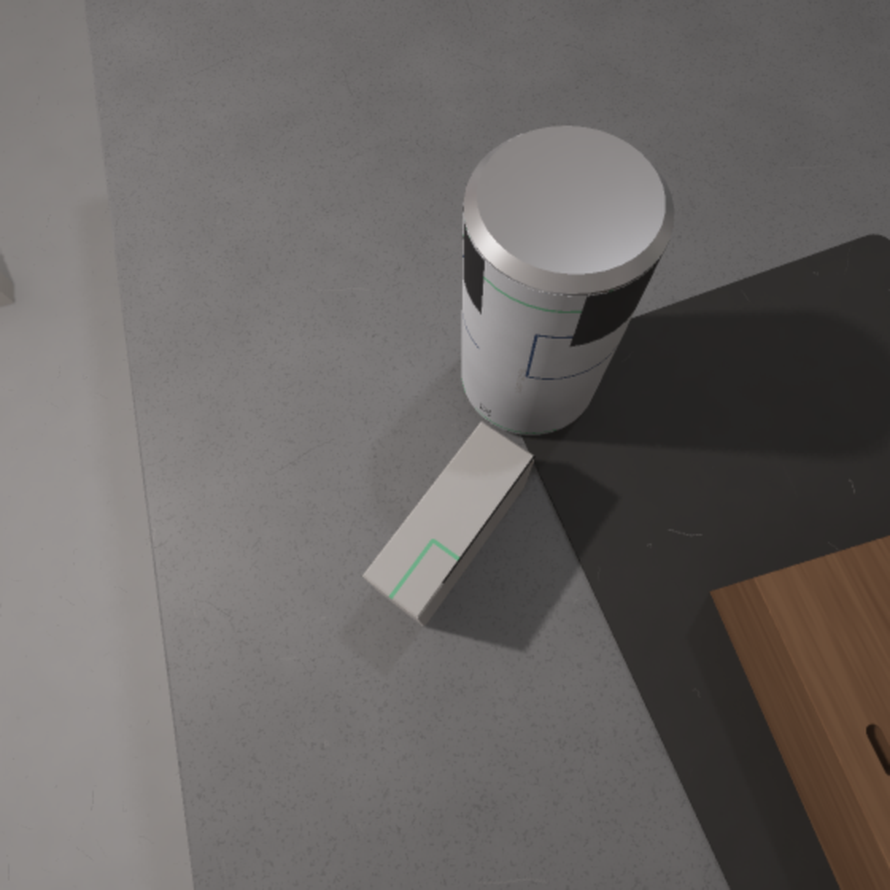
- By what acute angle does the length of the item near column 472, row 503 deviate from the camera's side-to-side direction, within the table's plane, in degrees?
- 54 degrees
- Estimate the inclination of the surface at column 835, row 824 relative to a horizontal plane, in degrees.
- 90 degrees
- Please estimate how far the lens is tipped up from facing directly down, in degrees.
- 21 degrees
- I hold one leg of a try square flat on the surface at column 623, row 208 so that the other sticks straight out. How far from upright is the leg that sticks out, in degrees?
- 0 degrees
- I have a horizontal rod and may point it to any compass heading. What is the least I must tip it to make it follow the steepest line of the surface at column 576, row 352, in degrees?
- 90 degrees
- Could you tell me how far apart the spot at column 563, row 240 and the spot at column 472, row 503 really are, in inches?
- 4.0 in
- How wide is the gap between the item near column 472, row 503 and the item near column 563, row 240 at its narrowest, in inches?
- 0.6 in
